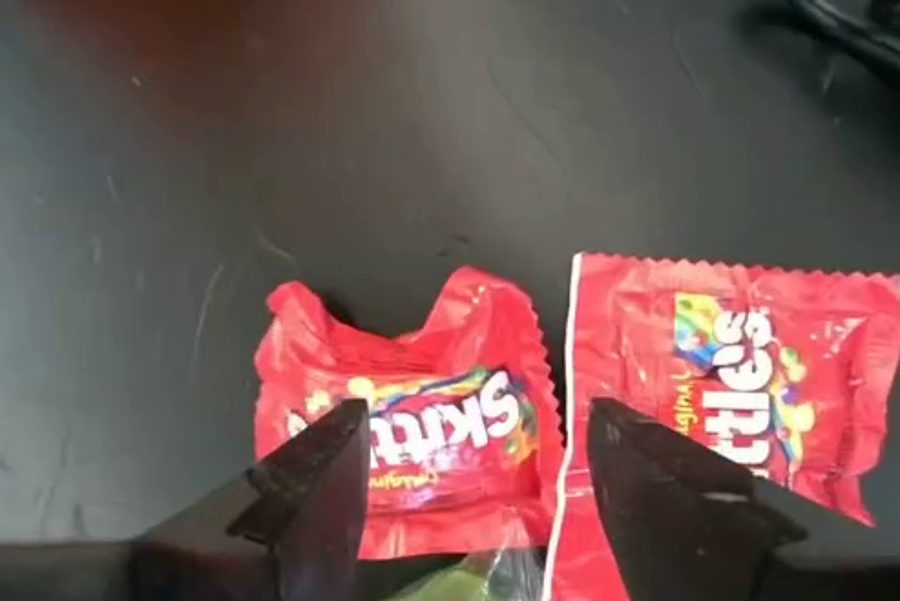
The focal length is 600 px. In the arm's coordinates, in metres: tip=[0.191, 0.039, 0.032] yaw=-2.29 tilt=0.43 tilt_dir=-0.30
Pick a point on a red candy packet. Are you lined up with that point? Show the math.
Red candy packet: at (451, 380)
Where the gripper would land: (495, 411)
Offset right in the picture: about -0.010 m
Offset up in the picture: about 0.007 m
Picture right, in the arm's axes = (cos(yaw), sin(yaw)) = (cos(-2.29), sin(-2.29)) = (-0.659, -0.752)
Picture up, in the arm's axes = (-sin(yaw), cos(yaw)) = (0.752, -0.659)
Move = offset right * picture right + offset up * picture up = -0.010 * (-0.659, -0.752) + 0.007 * (0.752, -0.659) = (0.012, 0.003) m
Target = tip + move = (0.191, 0.039) + (0.012, 0.003) = (0.203, 0.042) m
Length of the move = sqrt(0.012^2 + 0.003^2) = 0.012 m
Lined up (within 0.02 m)? 0.012 < 0.02, so yes
